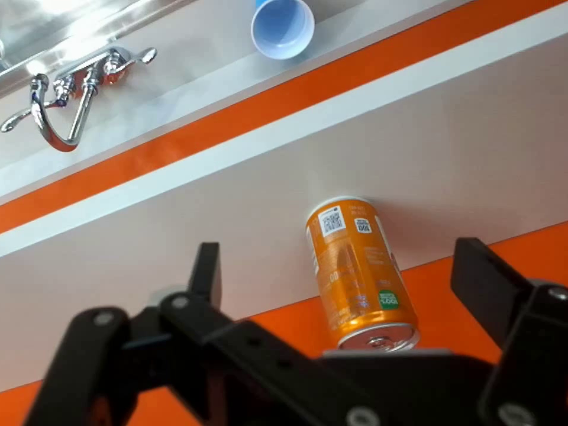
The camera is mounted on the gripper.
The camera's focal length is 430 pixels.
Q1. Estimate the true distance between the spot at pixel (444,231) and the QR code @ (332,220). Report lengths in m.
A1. It's about 0.12 m.

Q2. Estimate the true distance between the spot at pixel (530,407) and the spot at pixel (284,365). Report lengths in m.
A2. It's about 0.04 m.

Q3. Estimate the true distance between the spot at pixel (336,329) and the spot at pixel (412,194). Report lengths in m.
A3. It's about 0.12 m.

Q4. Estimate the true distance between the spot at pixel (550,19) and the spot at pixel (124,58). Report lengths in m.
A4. It's about 0.65 m.

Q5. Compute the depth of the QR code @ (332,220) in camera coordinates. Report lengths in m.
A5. I'd say 0.32 m.

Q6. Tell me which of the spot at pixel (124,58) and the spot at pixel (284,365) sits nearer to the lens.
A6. The closer one is the spot at pixel (284,365).

